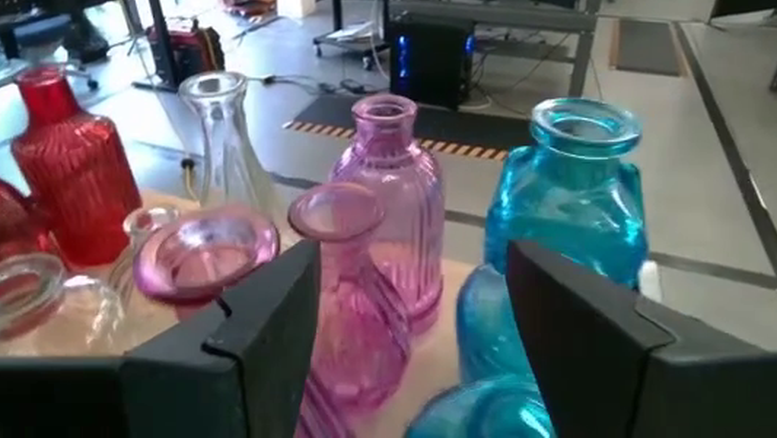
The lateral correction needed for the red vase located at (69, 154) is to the left.
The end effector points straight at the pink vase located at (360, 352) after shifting 1.6 cm left and 8.0 cm down.
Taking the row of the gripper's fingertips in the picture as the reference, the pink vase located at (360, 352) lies below it.
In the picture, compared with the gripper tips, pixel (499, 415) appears lower.
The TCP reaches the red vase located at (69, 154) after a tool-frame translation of 19.3 cm left, 3.1 cm down and 17.1 cm forward.
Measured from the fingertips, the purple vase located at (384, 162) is 11.4 cm away.
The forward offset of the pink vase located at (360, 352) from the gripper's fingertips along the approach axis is 6.0 cm.
